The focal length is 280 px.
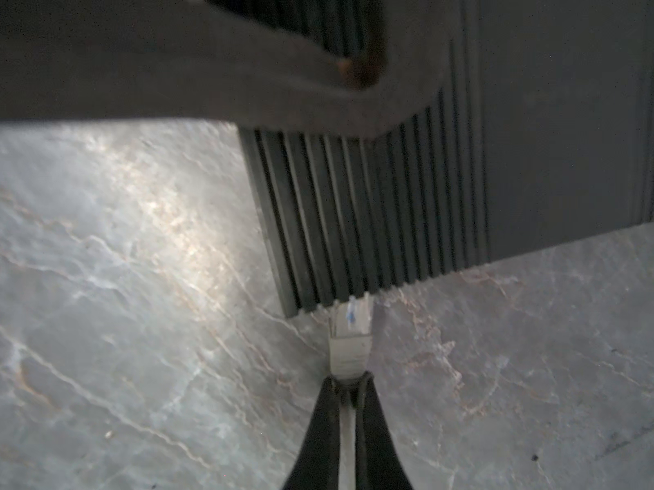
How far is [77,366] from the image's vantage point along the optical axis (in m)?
0.092

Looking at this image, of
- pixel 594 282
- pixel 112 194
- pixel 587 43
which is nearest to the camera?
pixel 587 43

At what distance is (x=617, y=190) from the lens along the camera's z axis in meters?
0.065

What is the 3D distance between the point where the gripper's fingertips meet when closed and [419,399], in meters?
0.034

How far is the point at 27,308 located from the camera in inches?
3.40

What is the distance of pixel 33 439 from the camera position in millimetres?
97

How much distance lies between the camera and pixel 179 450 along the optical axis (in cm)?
10.3

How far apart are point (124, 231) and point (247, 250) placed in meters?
0.034

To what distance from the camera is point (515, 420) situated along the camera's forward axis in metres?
0.114

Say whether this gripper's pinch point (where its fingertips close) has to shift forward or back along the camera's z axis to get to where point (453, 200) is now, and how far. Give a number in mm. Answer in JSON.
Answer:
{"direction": "back", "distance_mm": 35}

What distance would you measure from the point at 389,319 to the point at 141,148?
3.53 inches

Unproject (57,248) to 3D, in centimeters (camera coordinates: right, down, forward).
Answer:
(-7.5, 0.1, 8.3)

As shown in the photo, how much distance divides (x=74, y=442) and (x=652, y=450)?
24.8cm

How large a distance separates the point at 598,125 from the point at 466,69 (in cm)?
3.7

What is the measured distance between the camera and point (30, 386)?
9.3 centimetres

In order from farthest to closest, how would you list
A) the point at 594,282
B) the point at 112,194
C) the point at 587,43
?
the point at 594,282, the point at 112,194, the point at 587,43

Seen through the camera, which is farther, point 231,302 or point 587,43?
point 231,302

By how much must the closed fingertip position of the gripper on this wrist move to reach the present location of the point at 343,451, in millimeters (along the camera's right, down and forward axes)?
(1, 23, 6)

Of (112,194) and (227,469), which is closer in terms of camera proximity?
(112,194)

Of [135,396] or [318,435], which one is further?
[135,396]

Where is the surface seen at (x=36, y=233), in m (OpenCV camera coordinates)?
(-0.080, -0.003, 0.081)

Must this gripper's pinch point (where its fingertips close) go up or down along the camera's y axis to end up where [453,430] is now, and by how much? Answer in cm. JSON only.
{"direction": "down", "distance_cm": 2.4}

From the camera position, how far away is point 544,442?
120mm

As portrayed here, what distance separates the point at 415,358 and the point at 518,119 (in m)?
0.080

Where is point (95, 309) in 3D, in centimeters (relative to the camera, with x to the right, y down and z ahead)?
(-6.9, 1.8, 8.8)

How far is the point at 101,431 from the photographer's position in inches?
3.89

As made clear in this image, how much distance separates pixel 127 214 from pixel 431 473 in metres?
0.146
